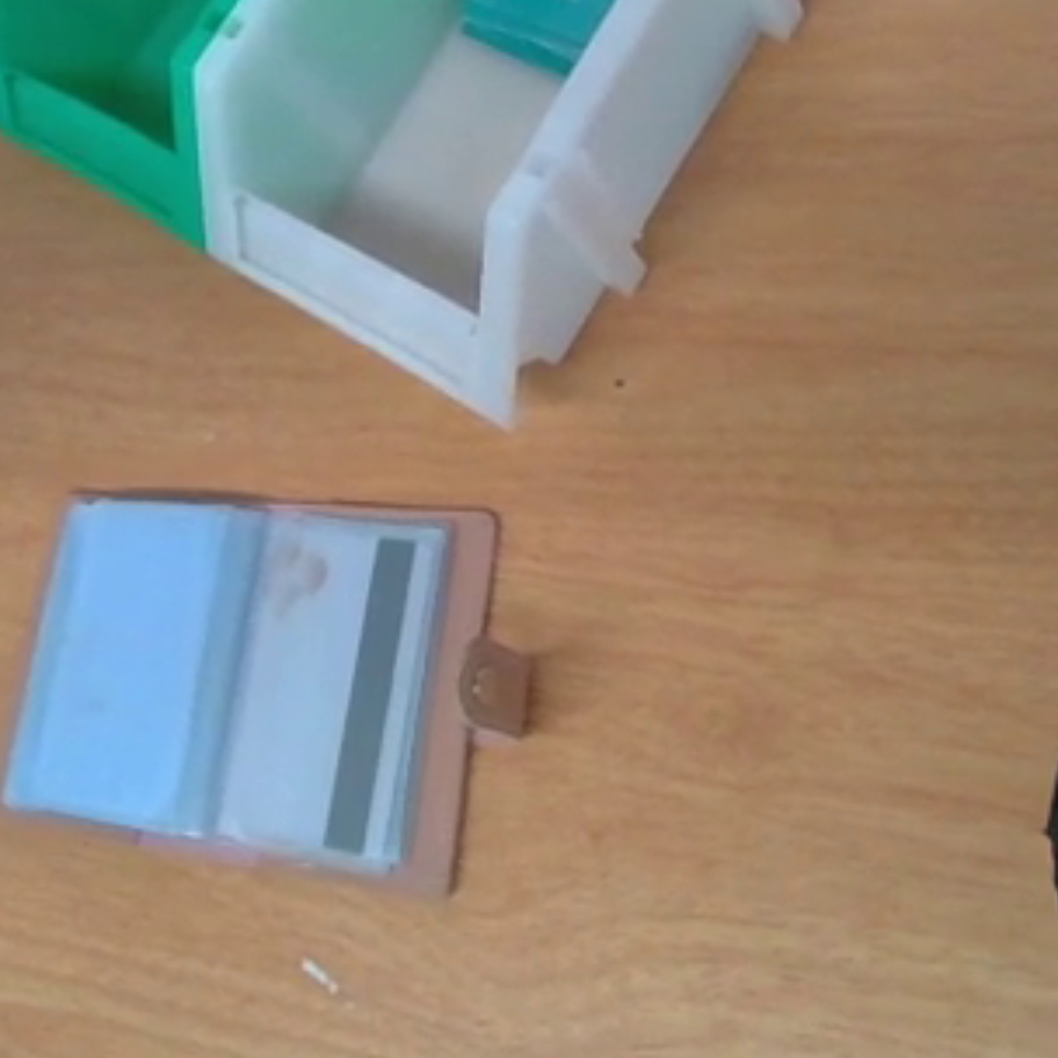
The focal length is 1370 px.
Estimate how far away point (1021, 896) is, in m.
0.300
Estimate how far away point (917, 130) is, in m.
0.373
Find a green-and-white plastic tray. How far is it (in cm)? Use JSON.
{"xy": [353, 283], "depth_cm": 38.4}
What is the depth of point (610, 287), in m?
0.380
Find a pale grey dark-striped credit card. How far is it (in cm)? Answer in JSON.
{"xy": [370, 694], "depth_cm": 37.7}
